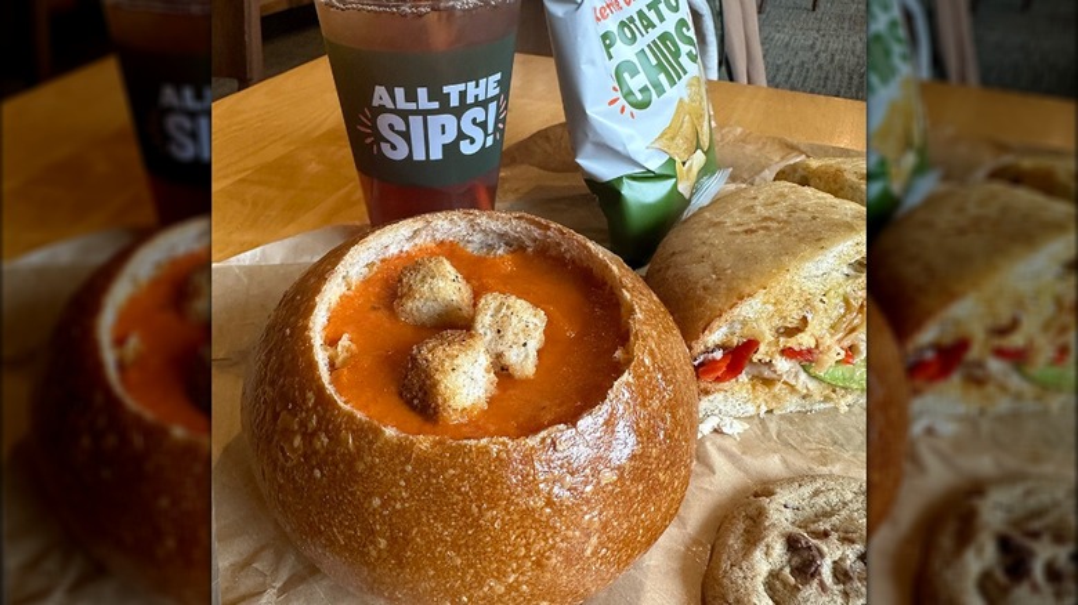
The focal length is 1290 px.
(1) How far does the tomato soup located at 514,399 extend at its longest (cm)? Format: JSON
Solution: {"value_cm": 9.4}
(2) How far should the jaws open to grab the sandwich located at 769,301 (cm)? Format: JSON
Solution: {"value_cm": 8.6}
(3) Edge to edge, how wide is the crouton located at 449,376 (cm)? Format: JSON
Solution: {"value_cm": 2.7}
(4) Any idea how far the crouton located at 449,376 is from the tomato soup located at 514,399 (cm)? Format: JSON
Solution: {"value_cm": 2.5}
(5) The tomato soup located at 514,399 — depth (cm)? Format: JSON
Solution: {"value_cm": 38.7}
